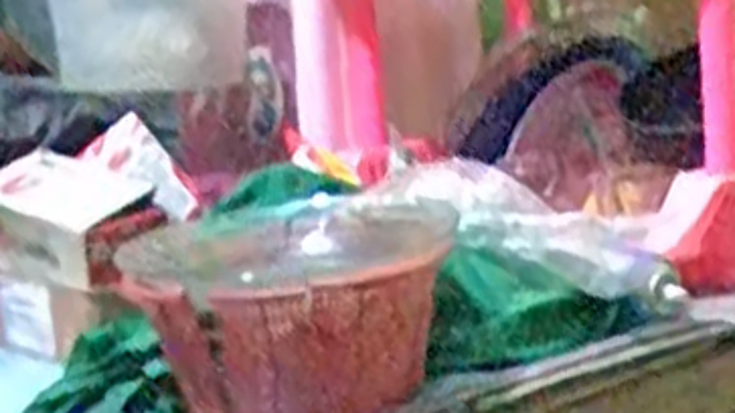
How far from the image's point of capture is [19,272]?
1067 mm

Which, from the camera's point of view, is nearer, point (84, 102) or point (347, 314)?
point (347, 314)

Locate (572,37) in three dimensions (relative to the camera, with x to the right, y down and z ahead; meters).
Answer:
(0.189, -0.156, 1.218)

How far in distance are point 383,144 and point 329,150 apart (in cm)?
5.6

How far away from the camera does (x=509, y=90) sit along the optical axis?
1.234 m

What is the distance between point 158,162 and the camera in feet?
3.654

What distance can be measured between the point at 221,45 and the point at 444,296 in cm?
49.3

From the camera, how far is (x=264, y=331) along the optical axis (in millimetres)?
780

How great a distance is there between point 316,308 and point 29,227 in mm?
351

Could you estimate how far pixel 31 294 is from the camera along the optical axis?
3.498 feet

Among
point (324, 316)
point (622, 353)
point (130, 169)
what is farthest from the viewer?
point (130, 169)

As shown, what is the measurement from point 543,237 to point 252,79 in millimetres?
506

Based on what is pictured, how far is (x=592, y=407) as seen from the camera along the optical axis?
0.896 metres

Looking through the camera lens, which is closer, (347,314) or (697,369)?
(347,314)

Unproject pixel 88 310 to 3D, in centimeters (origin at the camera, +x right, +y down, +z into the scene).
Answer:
(-20.8, 7.8, 101.4)

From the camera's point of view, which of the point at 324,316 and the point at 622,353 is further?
the point at 622,353

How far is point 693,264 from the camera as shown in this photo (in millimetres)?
1009

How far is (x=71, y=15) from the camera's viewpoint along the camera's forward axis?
123.1cm

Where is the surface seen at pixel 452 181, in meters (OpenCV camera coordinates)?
(0.060, -0.018, 0.942)

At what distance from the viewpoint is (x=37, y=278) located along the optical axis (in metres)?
1.043

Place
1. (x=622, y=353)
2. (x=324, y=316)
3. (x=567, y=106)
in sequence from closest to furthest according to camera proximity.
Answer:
(x=324, y=316) → (x=622, y=353) → (x=567, y=106)

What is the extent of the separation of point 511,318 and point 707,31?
0.274 metres

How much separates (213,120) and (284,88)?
0.080 m
